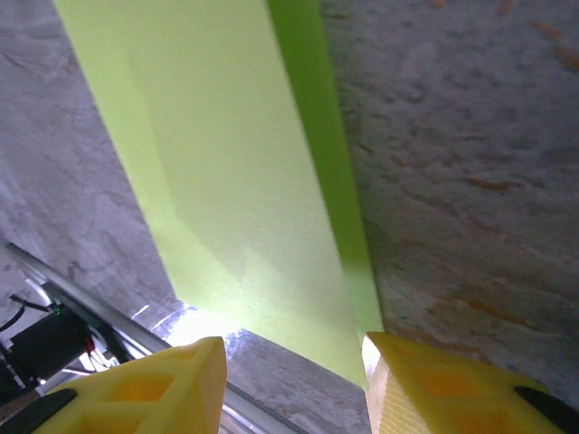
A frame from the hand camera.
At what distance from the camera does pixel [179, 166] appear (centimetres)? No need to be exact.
11 cm.
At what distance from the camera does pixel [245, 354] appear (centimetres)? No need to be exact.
16 cm.
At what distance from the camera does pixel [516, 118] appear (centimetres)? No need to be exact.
5 cm.
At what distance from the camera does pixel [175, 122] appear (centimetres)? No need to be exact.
10 cm.
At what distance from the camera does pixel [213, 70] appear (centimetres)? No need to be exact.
8 cm.
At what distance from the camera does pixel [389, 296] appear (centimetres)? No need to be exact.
9 cm.
